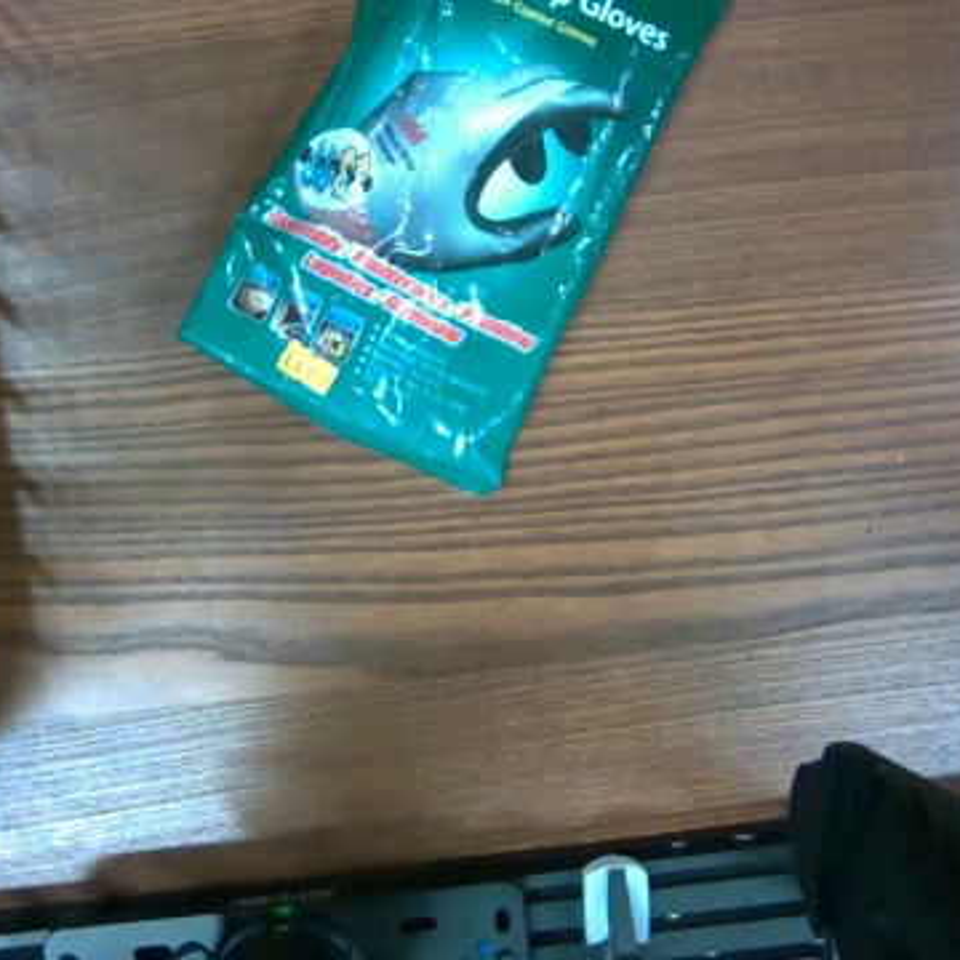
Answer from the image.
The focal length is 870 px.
Do you know how far the fingertips are from the mint-green packet? (Unit: centimeters) -> 26.4 centimeters
